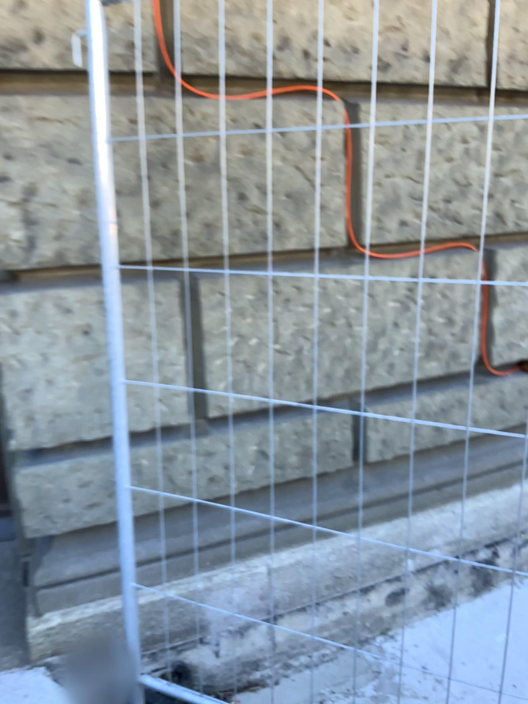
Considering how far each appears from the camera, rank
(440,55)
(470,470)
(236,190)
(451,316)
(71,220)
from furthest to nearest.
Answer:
(470,470) → (451,316) → (440,55) → (236,190) → (71,220)

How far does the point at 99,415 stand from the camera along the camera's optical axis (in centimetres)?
177

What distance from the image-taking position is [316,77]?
1.79m

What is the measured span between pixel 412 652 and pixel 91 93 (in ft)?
6.79

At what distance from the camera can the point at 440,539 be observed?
2324 mm

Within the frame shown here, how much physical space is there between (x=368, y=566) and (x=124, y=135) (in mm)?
1656

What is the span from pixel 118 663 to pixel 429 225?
180cm

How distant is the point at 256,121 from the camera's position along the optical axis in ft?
5.64

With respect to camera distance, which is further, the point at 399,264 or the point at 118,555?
the point at 399,264

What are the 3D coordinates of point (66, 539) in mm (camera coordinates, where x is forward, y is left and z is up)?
(1860, 625, -593)

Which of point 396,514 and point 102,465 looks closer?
point 102,465

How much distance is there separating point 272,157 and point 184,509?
1169mm

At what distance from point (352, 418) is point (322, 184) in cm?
80

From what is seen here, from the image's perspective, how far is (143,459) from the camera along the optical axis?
6.05 feet

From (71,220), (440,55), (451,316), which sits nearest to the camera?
(71,220)

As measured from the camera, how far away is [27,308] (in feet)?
5.38

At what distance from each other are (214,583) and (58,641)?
19.8 inches

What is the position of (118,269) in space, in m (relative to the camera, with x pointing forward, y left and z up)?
(1.65, 0.41, 0.22)

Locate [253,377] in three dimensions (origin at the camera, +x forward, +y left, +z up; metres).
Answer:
(1.88, 0.04, -0.09)

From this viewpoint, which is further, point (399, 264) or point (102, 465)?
point (399, 264)

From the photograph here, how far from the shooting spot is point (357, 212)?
198 centimetres

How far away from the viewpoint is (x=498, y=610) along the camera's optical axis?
2334mm

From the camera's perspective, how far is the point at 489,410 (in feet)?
7.80
